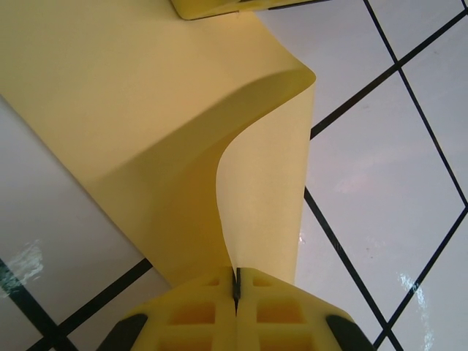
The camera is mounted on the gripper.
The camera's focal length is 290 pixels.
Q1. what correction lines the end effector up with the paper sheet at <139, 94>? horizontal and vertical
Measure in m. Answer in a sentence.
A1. Slide 0.034 m left and 0.054 m up.

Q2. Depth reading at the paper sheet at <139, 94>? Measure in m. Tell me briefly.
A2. Maybe 0.099 m.

